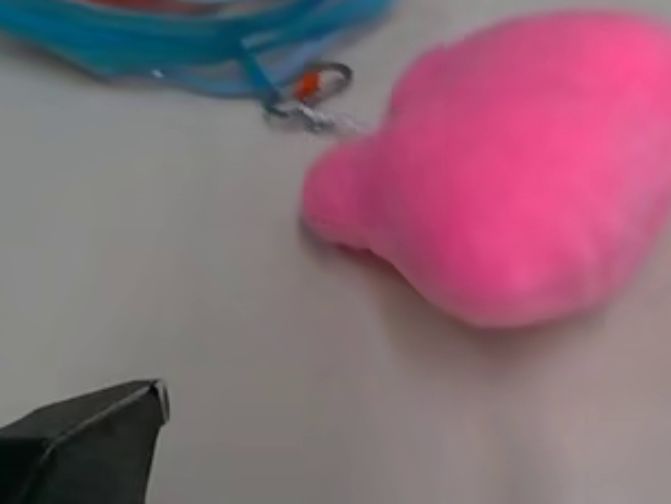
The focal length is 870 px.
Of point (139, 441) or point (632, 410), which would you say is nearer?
point (139, 441)

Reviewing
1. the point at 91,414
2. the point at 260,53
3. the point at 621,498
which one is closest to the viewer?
the point at 91,414

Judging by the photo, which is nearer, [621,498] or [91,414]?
[91,414]

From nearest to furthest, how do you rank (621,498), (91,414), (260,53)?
(91,414)
(621,498)
(260,53)

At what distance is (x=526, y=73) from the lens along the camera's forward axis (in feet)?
0.673

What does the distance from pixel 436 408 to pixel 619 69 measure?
0.300 ft

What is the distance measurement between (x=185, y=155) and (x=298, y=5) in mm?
57

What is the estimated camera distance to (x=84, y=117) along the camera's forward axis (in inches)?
11.06

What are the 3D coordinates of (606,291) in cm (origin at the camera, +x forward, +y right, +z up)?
(19.5, 6.2, -0.9)

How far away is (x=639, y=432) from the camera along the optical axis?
7.79 inches

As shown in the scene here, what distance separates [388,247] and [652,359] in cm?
7.2

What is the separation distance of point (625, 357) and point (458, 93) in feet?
0.254

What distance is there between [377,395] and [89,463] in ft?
0.445

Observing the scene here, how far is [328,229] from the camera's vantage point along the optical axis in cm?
23.3

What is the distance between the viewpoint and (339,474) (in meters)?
0.200

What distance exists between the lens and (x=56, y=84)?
291mm

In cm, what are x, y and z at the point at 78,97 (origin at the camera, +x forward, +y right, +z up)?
(28.7, -8.0, 4.7)

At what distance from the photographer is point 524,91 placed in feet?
0.656

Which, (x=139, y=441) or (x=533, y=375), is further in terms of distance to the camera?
(x=533, y=375)

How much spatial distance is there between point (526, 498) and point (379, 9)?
16.8 cm

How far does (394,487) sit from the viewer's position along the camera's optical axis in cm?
19.7

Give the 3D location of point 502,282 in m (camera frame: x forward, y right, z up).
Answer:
(0.187, 0.036, -0.007)

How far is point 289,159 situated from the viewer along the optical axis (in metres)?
0.264
